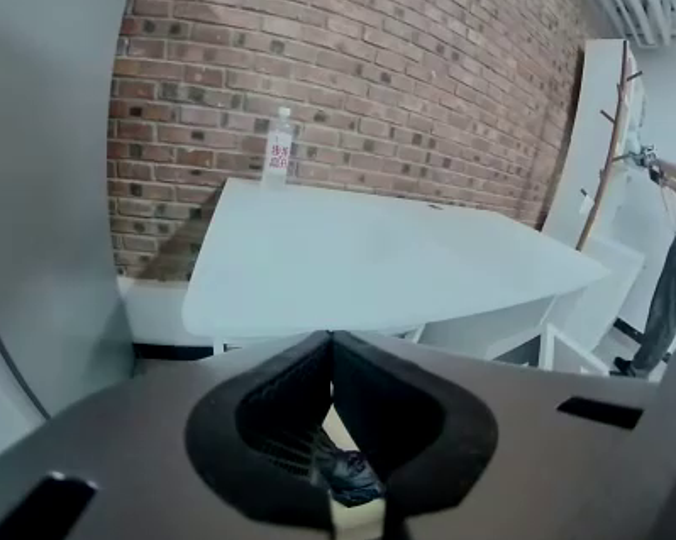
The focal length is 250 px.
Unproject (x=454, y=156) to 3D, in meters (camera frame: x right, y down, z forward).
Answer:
(0.477, -0.436, 0.908)

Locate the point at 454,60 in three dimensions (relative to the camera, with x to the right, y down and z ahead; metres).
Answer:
(0.444, -0.737, 0.686)

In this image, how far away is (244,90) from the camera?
55.1cm

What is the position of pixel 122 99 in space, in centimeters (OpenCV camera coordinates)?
(-57.2, -41.9, 44.4)

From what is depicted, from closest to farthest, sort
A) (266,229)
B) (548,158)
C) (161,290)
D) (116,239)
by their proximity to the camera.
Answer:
(266,229) → (116,239) → (161,290) → (548,158)

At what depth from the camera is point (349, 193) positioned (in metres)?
0.814

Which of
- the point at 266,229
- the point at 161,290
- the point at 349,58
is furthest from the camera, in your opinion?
the point at 161,290

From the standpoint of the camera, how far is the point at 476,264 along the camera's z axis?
50.2 cm

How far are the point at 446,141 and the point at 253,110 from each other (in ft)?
2.341

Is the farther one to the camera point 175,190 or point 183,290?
point 183,290

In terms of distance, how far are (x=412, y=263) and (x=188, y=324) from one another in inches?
14.04

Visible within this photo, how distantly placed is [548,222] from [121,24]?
214.2cm

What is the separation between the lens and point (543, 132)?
1.037 meters

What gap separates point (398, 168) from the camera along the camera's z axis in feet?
2.785

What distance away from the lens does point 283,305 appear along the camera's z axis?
0.276 m

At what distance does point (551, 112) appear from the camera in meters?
0.992

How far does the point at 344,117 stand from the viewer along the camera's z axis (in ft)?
2.253

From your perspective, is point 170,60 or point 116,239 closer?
point 170,60

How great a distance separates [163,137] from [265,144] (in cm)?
28.9

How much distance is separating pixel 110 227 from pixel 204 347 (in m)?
0.554

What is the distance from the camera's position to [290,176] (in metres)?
0.735

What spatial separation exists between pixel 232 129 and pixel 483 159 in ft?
3.340

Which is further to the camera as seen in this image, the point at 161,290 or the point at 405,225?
the point at 161,290
